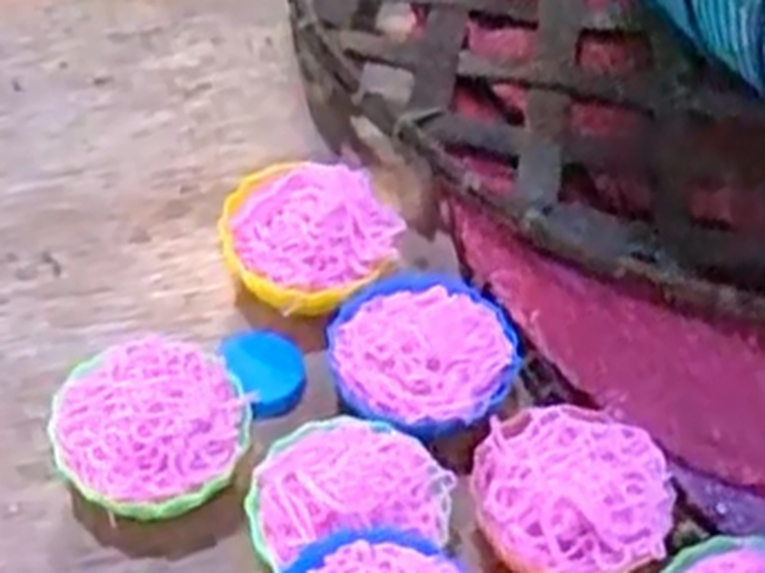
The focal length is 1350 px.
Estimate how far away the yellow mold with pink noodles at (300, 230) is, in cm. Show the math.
Edge pixels: (217, 226), (405, 226)
Physical span: about 6.7 cm
Apparent span = 405 - 217 = 188 px
Distance from the camera = focal length * physical span / apparent span = 1350 * 6.7 / 188 = 48.1 cm
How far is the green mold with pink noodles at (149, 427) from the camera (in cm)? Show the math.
Edge pixels: (46, 427), (251, 427)
Physical span: about 6.6 cm
Apparent span = 251 - 46 = 205 px
Distance from the camera = focal length * physical span / apparent span = 1350 * 6.6 / 205 = 43.5 cm
